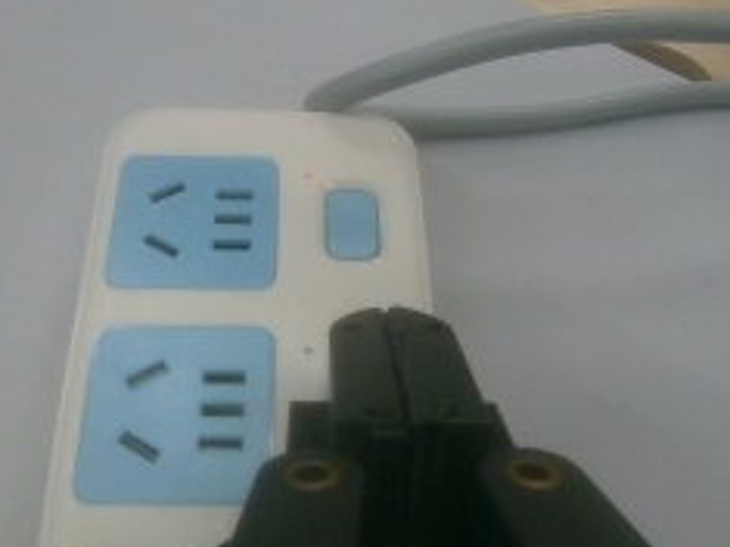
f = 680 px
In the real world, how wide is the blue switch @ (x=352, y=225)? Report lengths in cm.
1.1 centimetres

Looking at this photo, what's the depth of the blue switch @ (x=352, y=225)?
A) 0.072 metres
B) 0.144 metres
B) 0.144 metres

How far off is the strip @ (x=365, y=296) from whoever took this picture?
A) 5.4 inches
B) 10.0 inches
A) 5.4 inches

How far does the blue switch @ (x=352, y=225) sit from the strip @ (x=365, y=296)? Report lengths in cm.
1.7 centimetres

